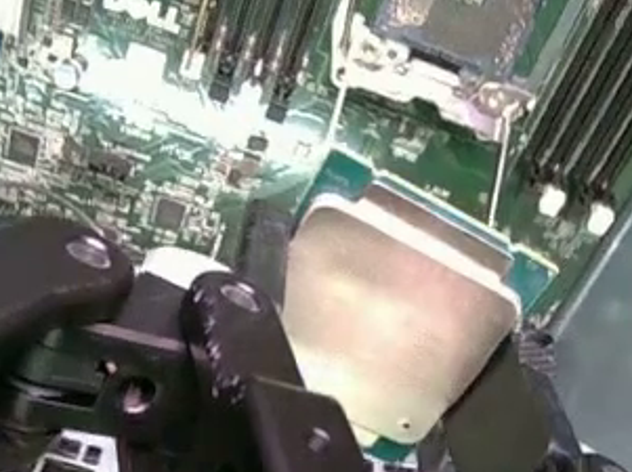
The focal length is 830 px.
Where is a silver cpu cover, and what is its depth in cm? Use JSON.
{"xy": [397, 309], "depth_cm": 14.6}
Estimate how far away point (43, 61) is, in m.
0.290
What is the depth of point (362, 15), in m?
0.278
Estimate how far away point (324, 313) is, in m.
0.147
